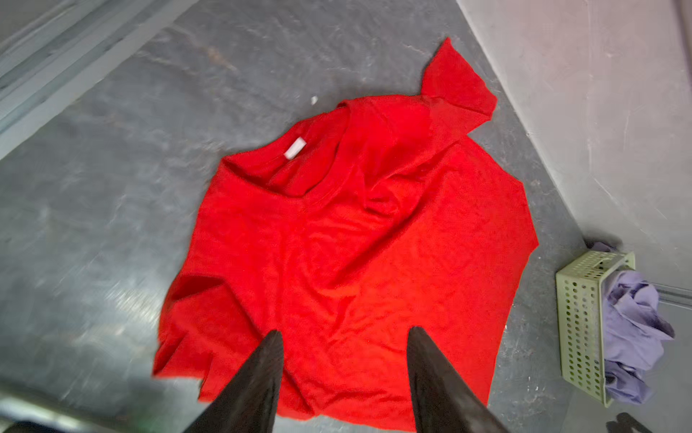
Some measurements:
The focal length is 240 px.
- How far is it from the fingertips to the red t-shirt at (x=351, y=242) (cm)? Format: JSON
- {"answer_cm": 24.5}
